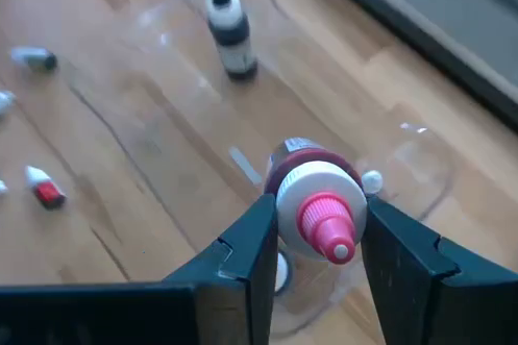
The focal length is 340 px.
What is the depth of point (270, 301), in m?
0.09
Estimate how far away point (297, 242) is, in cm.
10.0
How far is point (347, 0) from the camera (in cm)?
39.4
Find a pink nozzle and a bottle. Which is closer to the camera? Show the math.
Pink nozzle: at (326, 226), depth: about 8.6 cm
Bottle: at (226, 16), depth: about 27.1 cm
Depths: 8.6 < 27.1
Closer to the camera: pink nozzle
